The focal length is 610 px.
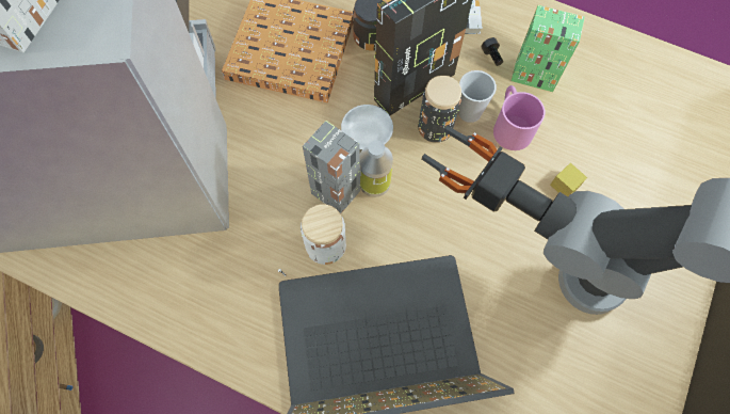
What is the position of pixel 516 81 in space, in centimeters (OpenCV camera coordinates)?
(33.1, -27.3, 132.6)

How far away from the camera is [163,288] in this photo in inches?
45.45

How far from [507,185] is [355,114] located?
0.43 meters

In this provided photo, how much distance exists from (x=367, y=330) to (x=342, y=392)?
4.58 inches

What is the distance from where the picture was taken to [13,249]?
1.17 metres

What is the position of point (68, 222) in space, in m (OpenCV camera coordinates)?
(-0.519, 0.027, 1.081)

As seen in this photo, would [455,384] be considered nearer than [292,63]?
Yes

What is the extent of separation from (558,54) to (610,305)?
0.50 m

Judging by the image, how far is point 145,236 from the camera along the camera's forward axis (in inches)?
46.50

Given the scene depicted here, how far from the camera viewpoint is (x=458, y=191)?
984 millimetres

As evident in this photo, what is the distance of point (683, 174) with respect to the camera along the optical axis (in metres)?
1.25

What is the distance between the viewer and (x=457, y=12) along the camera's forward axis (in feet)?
3.66

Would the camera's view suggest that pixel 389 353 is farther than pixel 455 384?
Yes

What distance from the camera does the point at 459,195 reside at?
4.030 ft

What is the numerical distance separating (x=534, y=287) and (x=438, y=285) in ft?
0.61

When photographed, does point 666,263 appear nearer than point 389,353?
Yes

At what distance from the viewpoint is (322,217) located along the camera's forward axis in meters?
1.07
